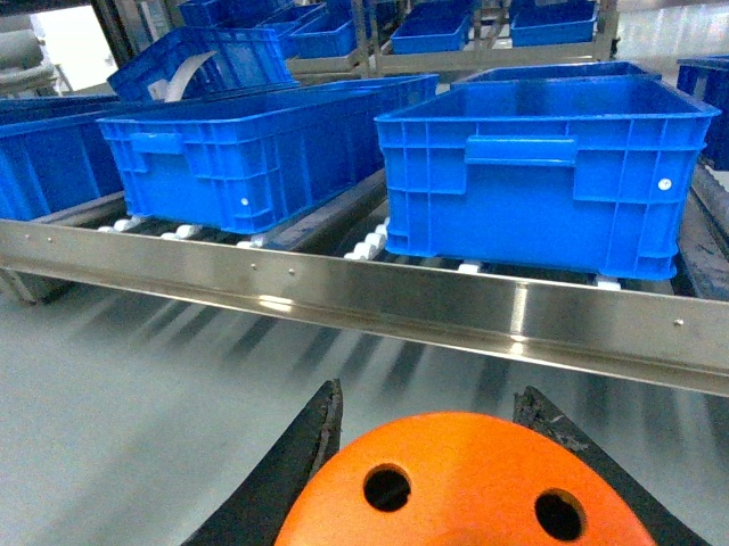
Question: camera to the tilted crate located at (234, 59) longer than camera to the spot at (671, 278)? Answer yes or no.
Answer: Yes.

Question: Measure the tilted crate located at (234, 59) to the orange cap located at (456, 489), straight line. Answer in a sentence.
Answer: The straight-line distance between the tilted crate located at (234, 59) and the orange cap located at (456, 489) is 1.426 meters.

Question: ok so the spot at (243, 340) and the orange cap located at (456, 489), which one is further away from the camera in this shot
Answer in a sentence.
Answer: Between the orange cap located at (456, 489) and the spot at (243, 340), the one that lies farther from the camera is the spot at (243, 340).

Question: The spot at (505, 283) and the spot at (474, 470): distance? Answer in a sentence.
Answer: A string stretched from the spot at (505, 283) to the spot at (474, 470) would measure 0.420 meters.

